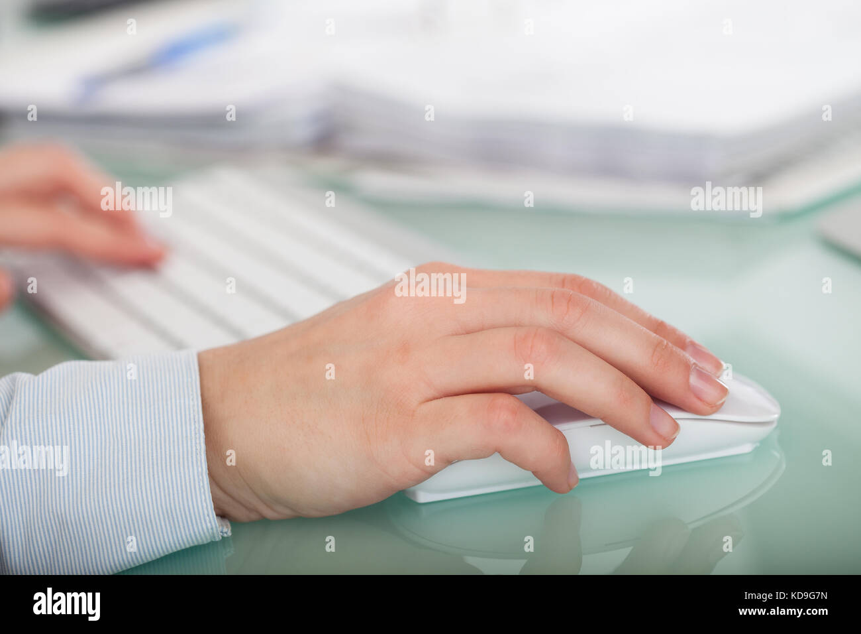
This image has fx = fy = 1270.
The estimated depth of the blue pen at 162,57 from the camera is 27.3 inches.
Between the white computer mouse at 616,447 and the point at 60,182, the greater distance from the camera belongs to the point at 60,182.
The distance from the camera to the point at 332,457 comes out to 14.4 inches.
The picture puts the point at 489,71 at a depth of 24.0 inches.
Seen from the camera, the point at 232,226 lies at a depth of 21.1 inches.
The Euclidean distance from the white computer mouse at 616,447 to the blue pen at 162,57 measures 16.6 inches.
